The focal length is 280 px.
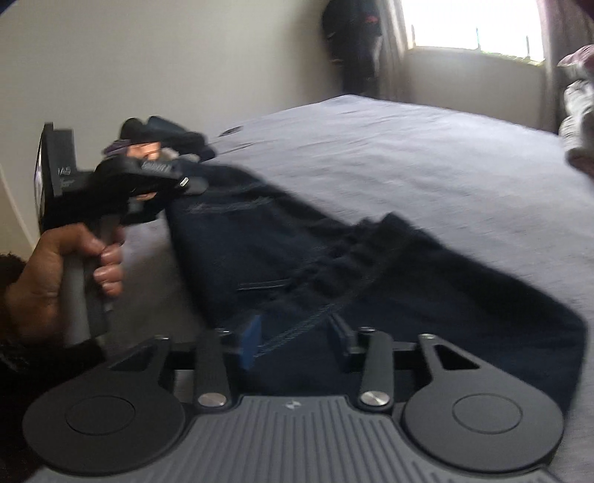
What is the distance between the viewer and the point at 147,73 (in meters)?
1.253

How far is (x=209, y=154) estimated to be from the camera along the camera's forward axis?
712 mm

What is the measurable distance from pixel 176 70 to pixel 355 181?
1624 millimetres

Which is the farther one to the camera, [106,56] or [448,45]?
[448,45]

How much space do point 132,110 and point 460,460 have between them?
6.048 ft

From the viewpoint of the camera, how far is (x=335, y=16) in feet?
5.648

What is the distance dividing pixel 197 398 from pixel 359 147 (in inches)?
25.46

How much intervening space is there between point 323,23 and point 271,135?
1984mm

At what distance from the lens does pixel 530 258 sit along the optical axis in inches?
9.23

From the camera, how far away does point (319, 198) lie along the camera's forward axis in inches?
15.77

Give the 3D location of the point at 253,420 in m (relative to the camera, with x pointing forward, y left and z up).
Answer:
(0.048, 0.008, -0.035)

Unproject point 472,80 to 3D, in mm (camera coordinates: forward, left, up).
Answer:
(1618, -1509, 1438)

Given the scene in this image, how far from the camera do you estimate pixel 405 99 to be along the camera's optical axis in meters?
2.154

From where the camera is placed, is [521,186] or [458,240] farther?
[521,186]

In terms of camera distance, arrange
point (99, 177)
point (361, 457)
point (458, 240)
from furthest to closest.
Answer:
point (458, 240), point (99, 177), point (361, 457)

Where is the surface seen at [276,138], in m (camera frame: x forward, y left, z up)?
(0.765, 0.048, 0.330)

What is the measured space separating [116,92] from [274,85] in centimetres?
120.8

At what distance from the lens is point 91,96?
1084 mm

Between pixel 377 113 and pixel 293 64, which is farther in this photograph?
pixel 293 64

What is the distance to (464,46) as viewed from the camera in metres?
1.543

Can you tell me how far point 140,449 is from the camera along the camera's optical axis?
35 millimetres

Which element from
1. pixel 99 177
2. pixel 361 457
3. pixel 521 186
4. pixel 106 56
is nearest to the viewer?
pixel 361 457

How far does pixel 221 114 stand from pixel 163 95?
45.5 cm
